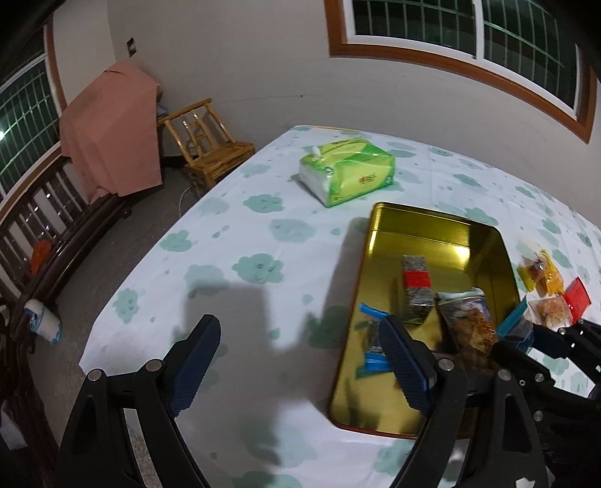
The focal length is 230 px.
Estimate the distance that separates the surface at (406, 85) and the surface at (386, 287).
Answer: 1110 millimeters
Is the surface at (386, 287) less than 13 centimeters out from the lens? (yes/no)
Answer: No
